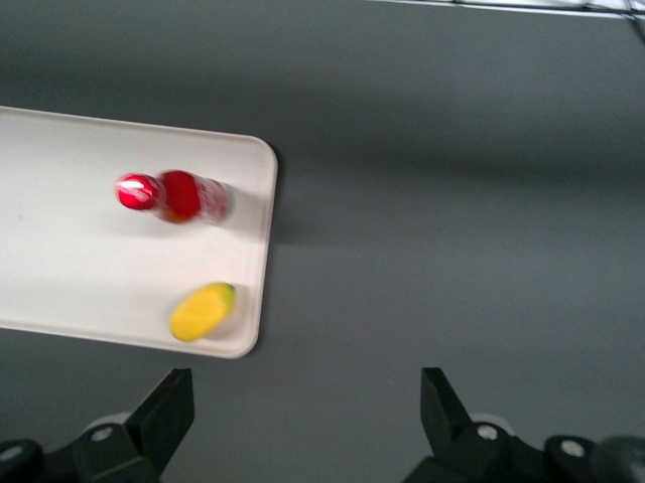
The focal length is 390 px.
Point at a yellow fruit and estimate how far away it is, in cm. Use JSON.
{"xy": [202, 311], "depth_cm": 42.9}
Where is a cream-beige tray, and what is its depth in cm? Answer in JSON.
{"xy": [60, 262], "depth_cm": 47.4}
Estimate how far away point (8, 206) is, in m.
0.47
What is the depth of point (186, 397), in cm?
13.9
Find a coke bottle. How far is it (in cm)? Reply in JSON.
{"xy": [174, 195], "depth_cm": 32.6}
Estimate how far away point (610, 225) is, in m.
0.47
